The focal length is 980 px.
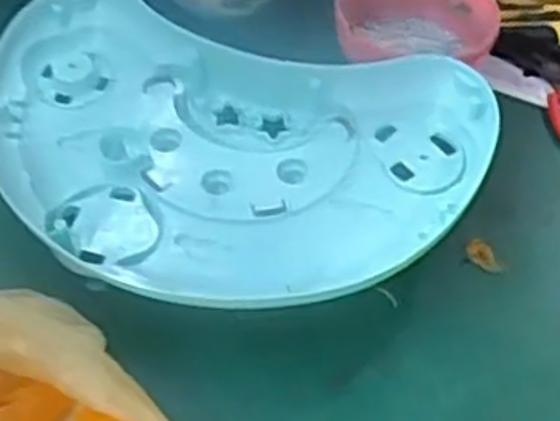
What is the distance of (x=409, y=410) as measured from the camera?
573 mm

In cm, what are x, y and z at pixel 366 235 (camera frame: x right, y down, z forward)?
(5.5, 1.6, 62.4)

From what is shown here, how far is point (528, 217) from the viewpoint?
0.684 m

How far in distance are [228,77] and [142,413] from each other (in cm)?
26.1

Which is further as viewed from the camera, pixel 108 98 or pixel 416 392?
pixel 108 98

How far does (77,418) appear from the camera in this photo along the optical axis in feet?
1.737

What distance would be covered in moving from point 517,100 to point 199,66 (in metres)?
0.258

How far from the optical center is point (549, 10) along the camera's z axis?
0.804 meters

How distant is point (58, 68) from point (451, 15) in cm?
30.2

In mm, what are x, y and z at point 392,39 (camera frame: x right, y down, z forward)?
(87, -132, 762)

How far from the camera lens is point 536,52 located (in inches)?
31.05

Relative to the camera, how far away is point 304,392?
58.0cm

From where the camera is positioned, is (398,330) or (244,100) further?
(244,100)

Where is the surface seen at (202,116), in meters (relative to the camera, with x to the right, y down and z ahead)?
(-0.054, -0.066, 0.692)

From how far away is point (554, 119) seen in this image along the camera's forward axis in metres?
0.755

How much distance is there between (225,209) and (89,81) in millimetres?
139

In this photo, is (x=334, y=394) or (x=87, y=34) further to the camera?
(x=87, y=34)

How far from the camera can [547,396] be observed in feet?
1.931

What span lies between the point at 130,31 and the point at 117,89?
0.044 metres

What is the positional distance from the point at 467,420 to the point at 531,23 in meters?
0.368

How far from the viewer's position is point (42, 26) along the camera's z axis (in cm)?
68.8
